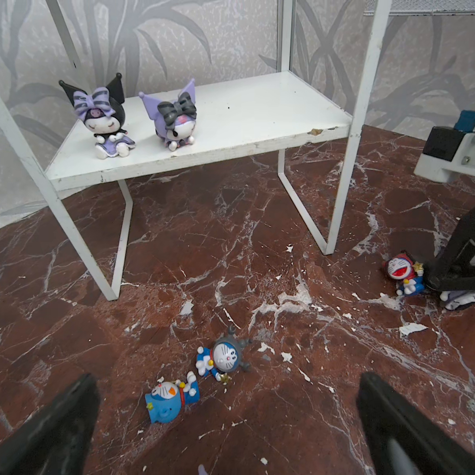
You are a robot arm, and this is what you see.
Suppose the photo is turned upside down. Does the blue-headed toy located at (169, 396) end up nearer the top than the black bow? yes
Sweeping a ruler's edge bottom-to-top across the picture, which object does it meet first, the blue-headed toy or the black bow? the blue-headed toy
